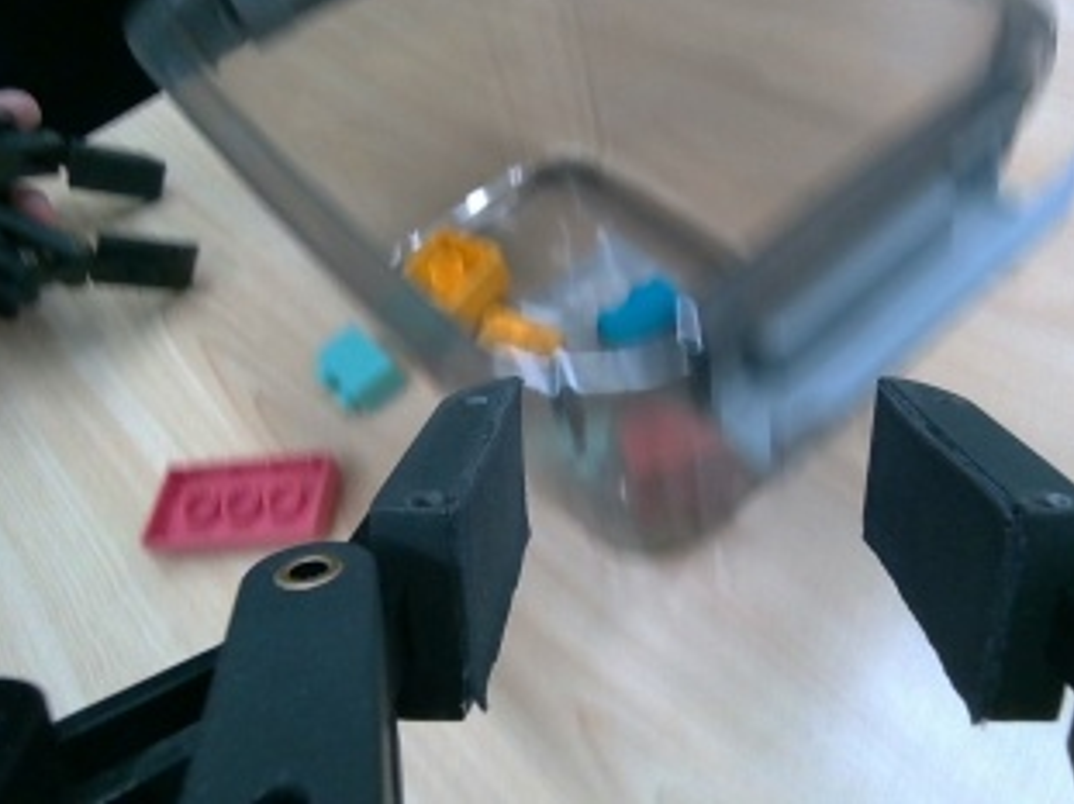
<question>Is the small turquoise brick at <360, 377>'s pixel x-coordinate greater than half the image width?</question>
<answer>no</answer>
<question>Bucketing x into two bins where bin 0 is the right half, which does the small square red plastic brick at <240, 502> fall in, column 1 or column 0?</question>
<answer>column 1</answer>
